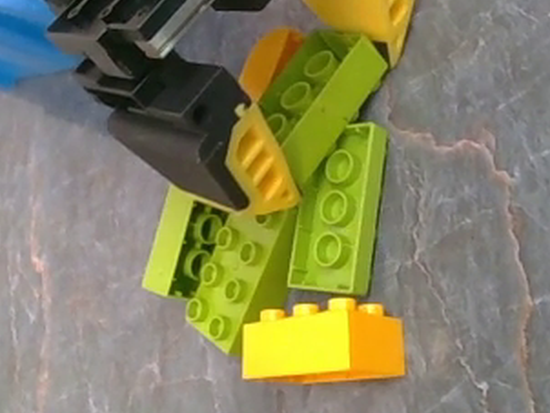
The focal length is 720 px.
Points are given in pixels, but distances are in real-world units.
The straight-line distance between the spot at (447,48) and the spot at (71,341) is 26 cm.
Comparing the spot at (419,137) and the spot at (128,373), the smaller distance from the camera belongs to the spot at (419,137).
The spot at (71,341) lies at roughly 40 cm from the camera.
